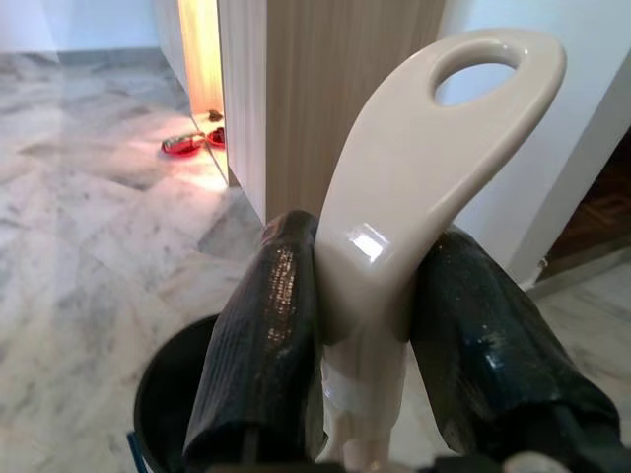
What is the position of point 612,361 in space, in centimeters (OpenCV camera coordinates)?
(72.7, 32.0, 96.3)

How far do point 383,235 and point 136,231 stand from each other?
1267 mm

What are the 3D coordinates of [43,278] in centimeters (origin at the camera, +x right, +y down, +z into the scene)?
(-70.8, 12.6, 103.2)

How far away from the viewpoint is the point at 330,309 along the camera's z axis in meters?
0.07

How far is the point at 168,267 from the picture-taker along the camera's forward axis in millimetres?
1097

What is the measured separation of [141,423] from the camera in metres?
0.50

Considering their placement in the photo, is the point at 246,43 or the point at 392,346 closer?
the point at 392,346

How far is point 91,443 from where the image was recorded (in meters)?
0.77

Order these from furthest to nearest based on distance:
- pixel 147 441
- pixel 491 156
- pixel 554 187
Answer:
pixel 554 187 > pixel 147 441 > pixel 491 156

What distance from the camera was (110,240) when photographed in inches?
45.73

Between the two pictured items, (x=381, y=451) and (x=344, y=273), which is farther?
(x=381, y=451)

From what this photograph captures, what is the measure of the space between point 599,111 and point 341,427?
839mm

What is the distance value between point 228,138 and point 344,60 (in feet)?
1.80

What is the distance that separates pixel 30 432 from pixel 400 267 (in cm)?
99.7

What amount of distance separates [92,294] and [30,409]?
0.28 metres

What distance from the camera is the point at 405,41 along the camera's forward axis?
944 millimetres

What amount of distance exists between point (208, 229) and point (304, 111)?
50.8 cm

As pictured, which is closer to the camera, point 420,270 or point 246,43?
point 420,270

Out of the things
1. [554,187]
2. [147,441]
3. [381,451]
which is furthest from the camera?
[554,187]

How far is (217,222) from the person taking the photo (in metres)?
1.27

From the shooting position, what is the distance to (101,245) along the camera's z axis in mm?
1144

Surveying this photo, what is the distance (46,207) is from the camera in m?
1.26

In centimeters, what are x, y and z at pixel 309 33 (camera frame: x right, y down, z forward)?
(-1.2, -42.0, 84.2)
